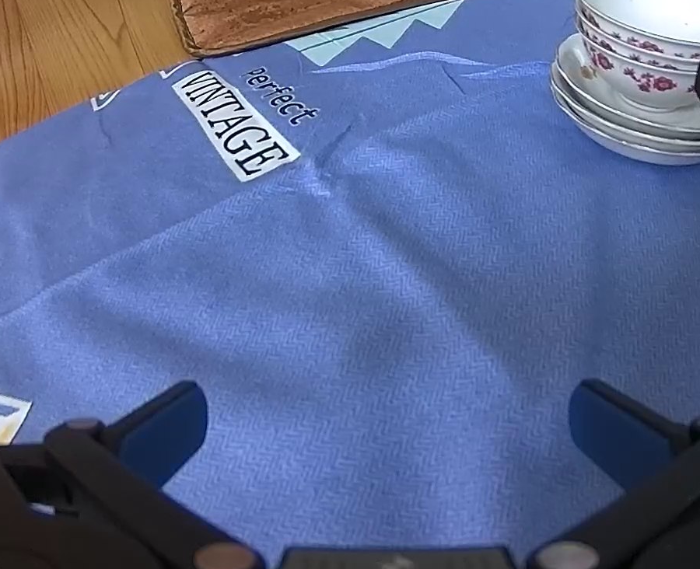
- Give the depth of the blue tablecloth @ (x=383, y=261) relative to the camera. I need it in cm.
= 23.6
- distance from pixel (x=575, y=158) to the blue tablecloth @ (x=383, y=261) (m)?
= 0.115
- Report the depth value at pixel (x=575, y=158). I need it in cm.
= 26.6
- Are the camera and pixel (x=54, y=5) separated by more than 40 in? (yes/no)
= No
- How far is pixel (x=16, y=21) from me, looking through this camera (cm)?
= 39.7
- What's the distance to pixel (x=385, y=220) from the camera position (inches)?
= 9.9
